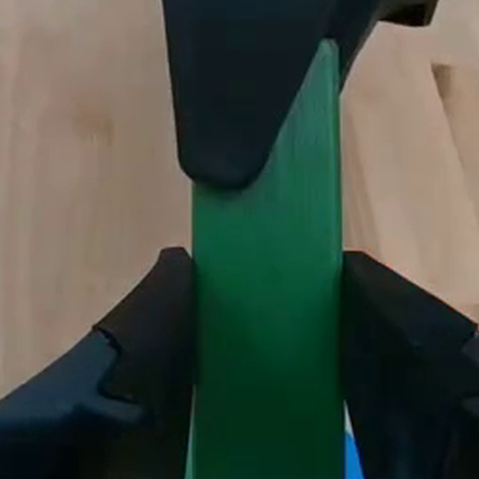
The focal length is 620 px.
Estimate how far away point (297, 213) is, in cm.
9.7
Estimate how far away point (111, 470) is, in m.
0.049
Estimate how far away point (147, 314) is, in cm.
8.0
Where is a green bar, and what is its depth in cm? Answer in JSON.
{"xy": [265, 227], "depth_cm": 9.7}
